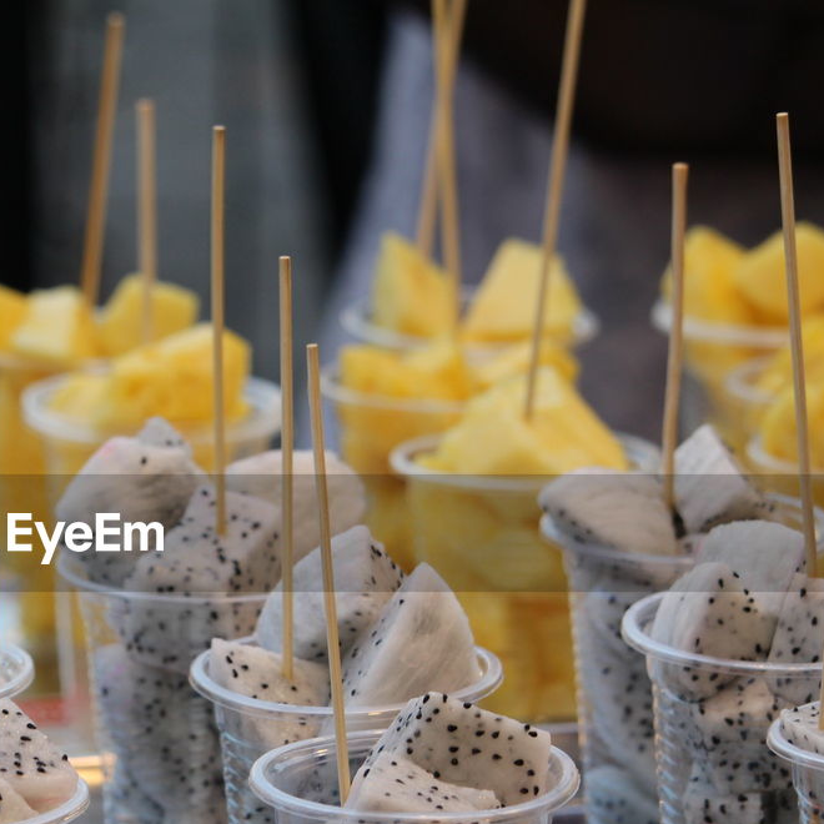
Prompt: Looking at the picture, what's the actual width of the pineapple chunk near (x=518, y=297)? Use mm. Use a full sentence.
Response: The breadth of the pineapple chunk near (x=518, y=297) is about 41 mm.

Prompt: Need depth of the pineapple chunk near (x=518, y=297) from the camera. Use mm. Use a full sentence.
Response: Relative to the camera, the pineapple chunk near (x=518, y=297) sits at a depth of 1339 mm.

Prompt: Estimate the distance from the camera to the fruit cup display near (x=739, y=768). Use mm. Use a full sentence.
Response: The photo places the fruit cup display near (x=739, y=768) at a depth of 912 mm.

